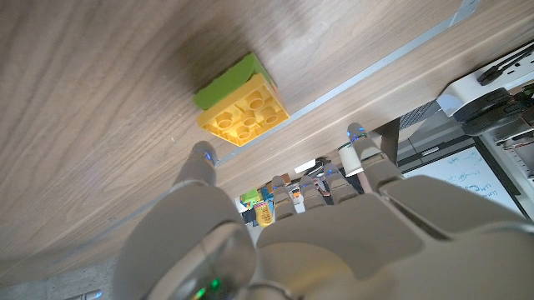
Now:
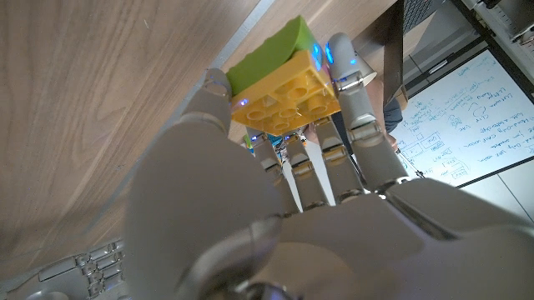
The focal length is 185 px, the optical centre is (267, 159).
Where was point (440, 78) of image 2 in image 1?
[432, 162]
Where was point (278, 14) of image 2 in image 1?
[290, 130]
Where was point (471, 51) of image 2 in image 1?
[460, 144]
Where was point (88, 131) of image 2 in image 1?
[91, 198]
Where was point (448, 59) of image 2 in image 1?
[440, 146]
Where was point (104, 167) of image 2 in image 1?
[95, 220]
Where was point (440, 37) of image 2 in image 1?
[433, 124]
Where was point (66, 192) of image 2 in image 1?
[47, 238]
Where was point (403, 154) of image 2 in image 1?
hidden
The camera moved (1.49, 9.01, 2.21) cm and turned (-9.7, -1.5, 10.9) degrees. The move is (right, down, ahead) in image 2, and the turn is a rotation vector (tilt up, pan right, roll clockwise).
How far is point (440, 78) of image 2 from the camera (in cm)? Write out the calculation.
In image 1: (432, 162)
Lens distortion: small, but non-square pixels can throw off triangulation
Estimated depth ≈ 154.3 cm
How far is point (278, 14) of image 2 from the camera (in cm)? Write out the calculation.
In image 1: (290, 130)
Lens distortion: small, but non-square pixels can throw off triangulation
Estimated depth ≈ 26.1 cm
